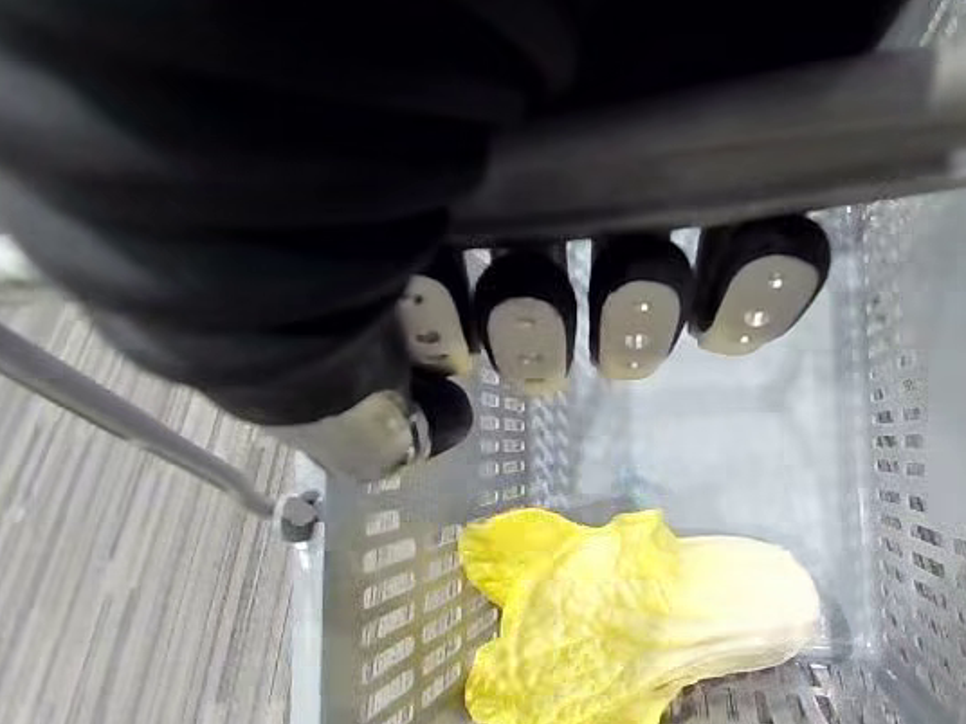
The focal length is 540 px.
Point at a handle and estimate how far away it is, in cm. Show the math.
Position in the image: (824, 119)
Edges: (786, 77), (801, 207)
Apparent size = sqrt((801 - 786)^2 + (207 - 77)^2) = 131 px
Physical size: about 1.5 cm
Distance from the camera = focal length * physical size / apparent size = 540 * 1.5 / 131 = 6.2 cm
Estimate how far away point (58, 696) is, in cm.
74.8
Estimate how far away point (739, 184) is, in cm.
6.4
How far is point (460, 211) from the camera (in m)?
0.070
